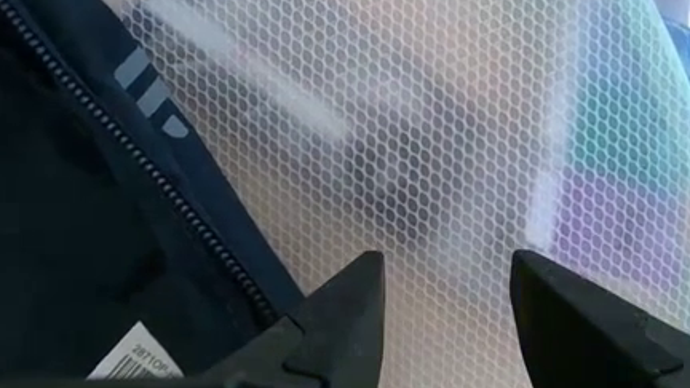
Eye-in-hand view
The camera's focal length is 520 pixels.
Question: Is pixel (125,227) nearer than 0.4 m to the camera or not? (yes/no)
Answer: Yes

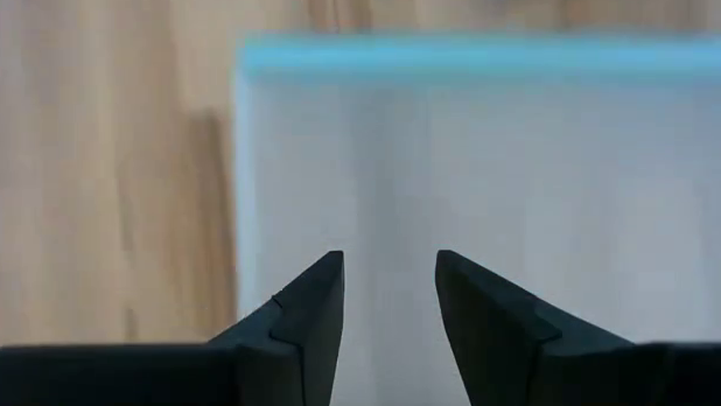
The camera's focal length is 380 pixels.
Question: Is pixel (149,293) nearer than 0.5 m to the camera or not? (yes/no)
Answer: Yes

